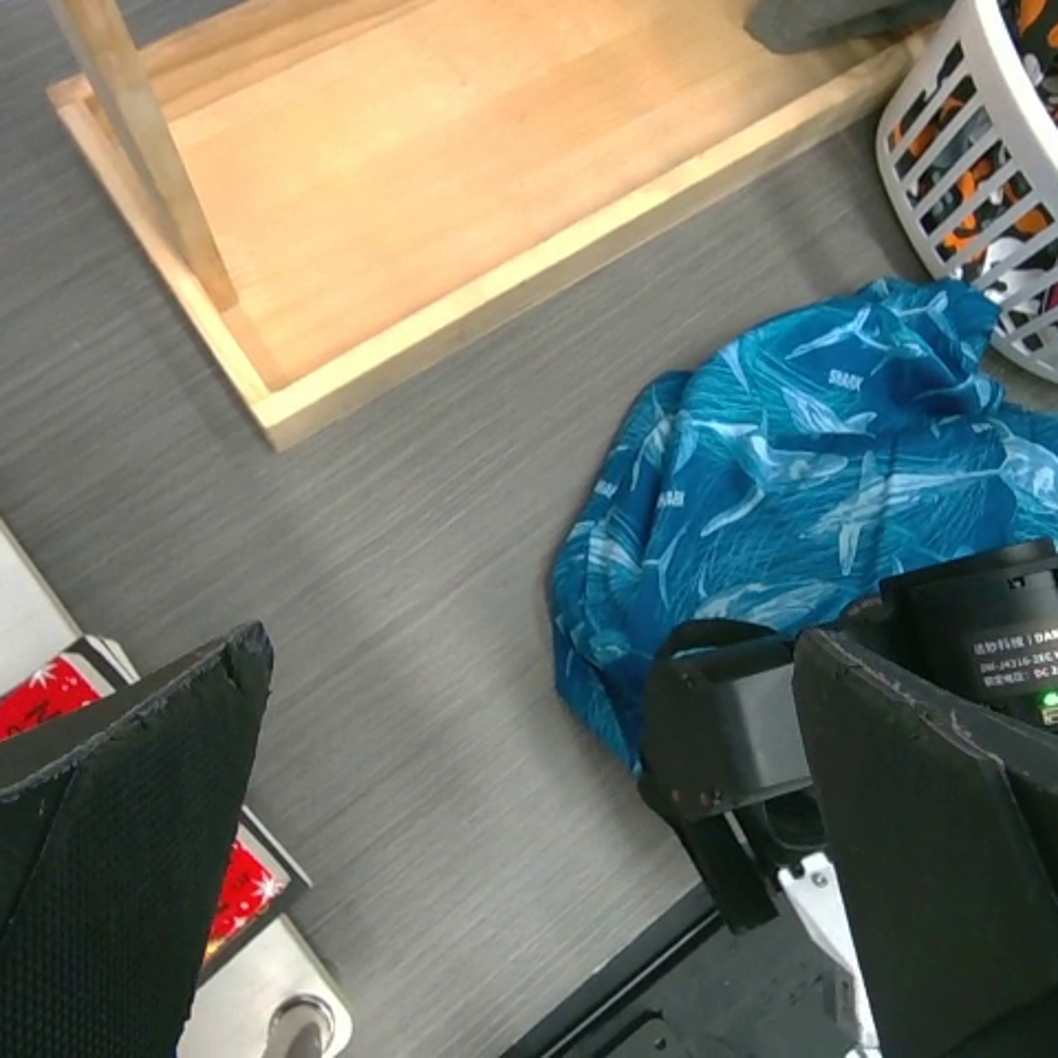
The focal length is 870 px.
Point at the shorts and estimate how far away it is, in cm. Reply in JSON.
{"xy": [823, 474], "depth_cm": 49.1}
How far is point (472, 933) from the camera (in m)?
0.49
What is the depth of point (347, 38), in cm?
57.4
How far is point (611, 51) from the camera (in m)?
0.61
